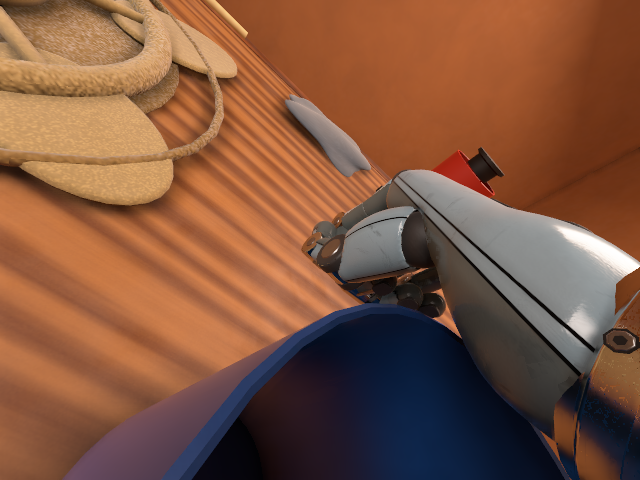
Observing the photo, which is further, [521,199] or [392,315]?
[521,199]

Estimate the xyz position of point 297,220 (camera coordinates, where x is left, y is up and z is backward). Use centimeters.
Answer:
(3.9, 3.4, -43.7)

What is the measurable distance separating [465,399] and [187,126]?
17.97 inches

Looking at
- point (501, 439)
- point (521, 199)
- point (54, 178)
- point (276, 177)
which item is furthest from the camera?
point (521, 199)

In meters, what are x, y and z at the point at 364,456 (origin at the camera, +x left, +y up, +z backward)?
(-0.026, -0.125, -0.146)

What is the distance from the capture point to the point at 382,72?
2119mm

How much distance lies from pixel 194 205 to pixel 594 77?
285.9 cm

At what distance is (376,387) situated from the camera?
0.412ft

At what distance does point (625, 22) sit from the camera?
1.639 metres

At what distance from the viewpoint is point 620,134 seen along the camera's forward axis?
78.29 inches

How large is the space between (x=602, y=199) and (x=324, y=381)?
114.26 inches

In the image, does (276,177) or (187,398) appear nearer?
(187,398)

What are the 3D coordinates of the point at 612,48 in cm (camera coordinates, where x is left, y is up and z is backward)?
(-199.5, 130.6, -172.2)

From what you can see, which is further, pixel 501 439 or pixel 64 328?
pixel 64 328

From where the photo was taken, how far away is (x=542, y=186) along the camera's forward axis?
7.725ft

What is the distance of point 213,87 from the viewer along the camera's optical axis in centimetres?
45.5

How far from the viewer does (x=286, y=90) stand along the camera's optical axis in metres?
0.696

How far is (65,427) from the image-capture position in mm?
171

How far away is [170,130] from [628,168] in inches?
122.20

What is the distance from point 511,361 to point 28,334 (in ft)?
0.934

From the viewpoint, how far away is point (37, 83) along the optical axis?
0.248 meters

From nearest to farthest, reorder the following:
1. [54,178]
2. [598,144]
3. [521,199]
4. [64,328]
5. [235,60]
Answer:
[64,328]
[54,178]
[235,60]
[598,144]
[521,199]

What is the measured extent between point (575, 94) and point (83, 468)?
2.969 metres
